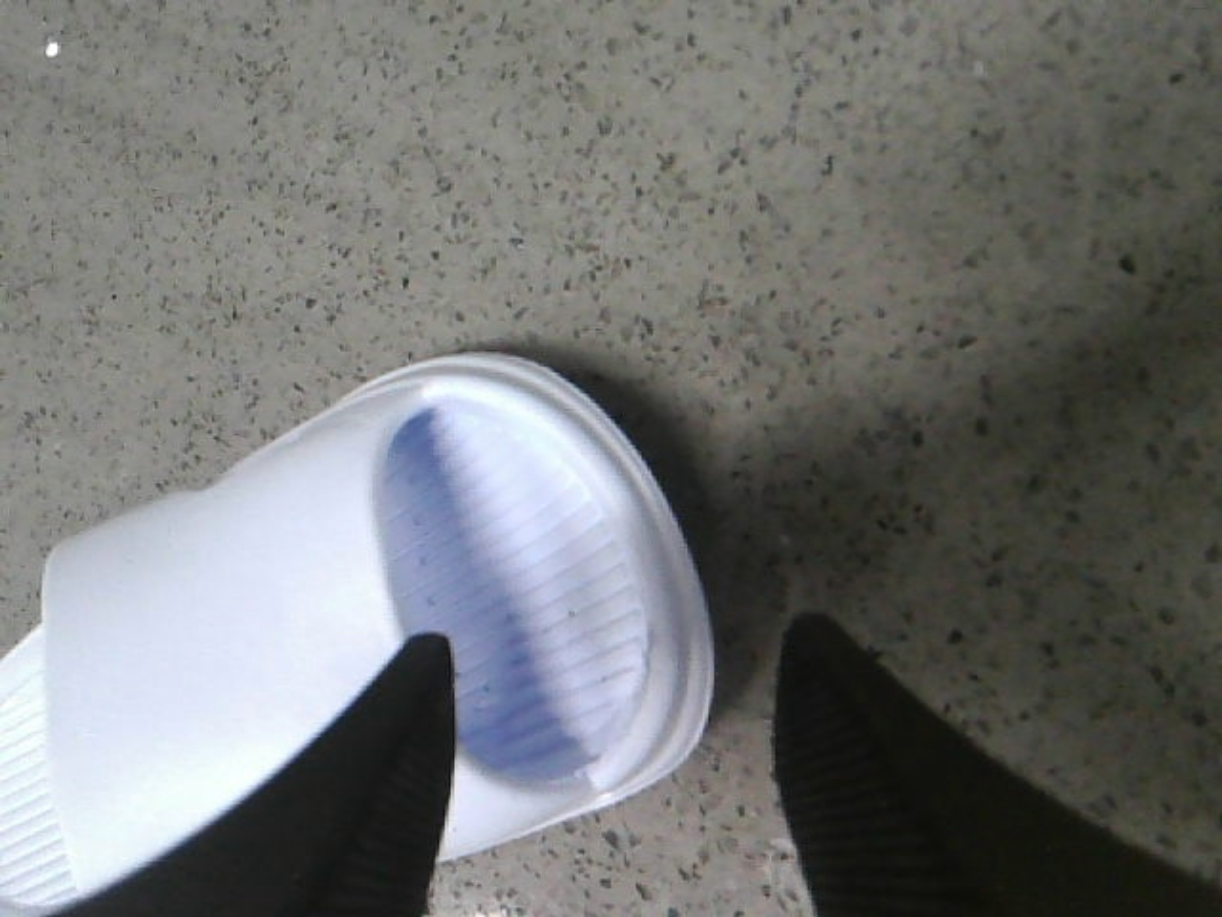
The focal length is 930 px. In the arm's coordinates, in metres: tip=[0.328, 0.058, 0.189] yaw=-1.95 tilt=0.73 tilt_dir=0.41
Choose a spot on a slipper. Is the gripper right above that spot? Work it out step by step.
Slipper: pixel (464, 501)
Where the gripper would land: (810, 646)
Error right in the image ≈ -0.062 m
Error up in the image ≈ 0.029 m
Image right, in the arm's axes = (cos(yaw), sin(yaw)) = (cos(-1.95), sin(-1.95)) = (-0.370, -0.929)
Image up, in the arm's axes = (-sin(yaw), cos(yaw)) = (0.929, -0.370)
Move = error right × image right + error up × image up = -0.062 × (-0.370, -0.929) + 0.029 × (0.929, -0.370) = (0.050, 0.047) m
Target = tip + move = (0.328, 0.058) + (0.050, 0.047) = (0.378, 0.105) m
Distance to move = √(0.050² + 0.047²) = 0.069 m
Lined up (within 0.02 m)? 0.069 ≥ 0.02, so no
